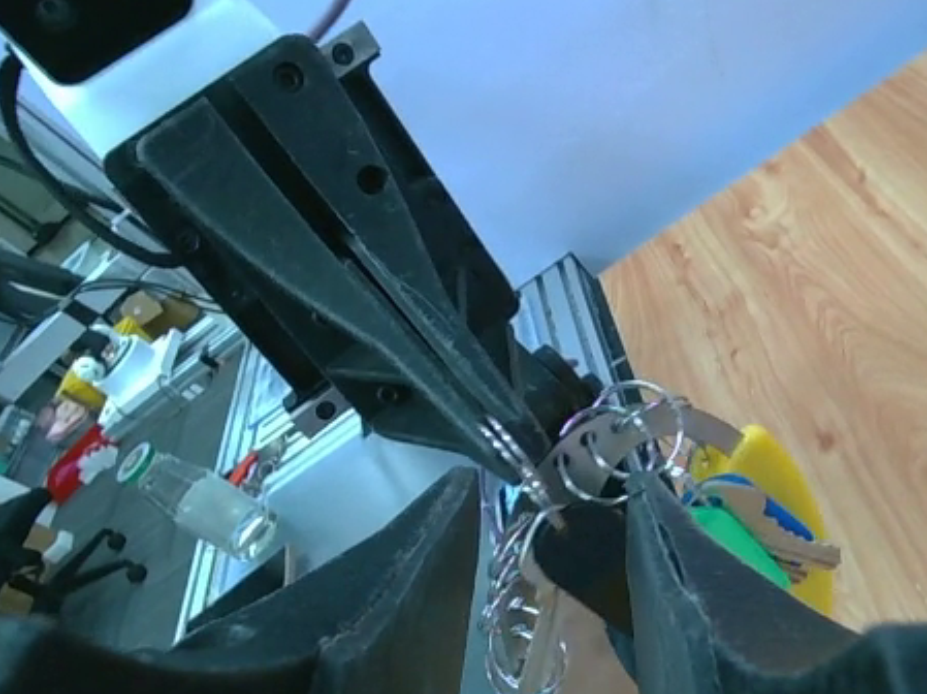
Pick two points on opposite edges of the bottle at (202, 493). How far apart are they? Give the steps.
Real span ≈ 6.9 cm
Endpoints: (181, 527), (216, 473)
Apparent span = √((216 − 181)² + (527 − 473)²) = 64 px
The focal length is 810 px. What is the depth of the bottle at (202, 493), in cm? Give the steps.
Distance from the camera = focal length × real span / apparent span = 810 × 6.9 / 64 = 87.3 cm
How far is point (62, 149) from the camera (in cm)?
71.3
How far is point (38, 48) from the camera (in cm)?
18.9
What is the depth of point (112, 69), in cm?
20.3
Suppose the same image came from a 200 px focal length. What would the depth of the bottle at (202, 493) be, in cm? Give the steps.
Distance from the camera = focal length × real span / apparent span = 200 × 6.9 / 64 = 21.6 cm
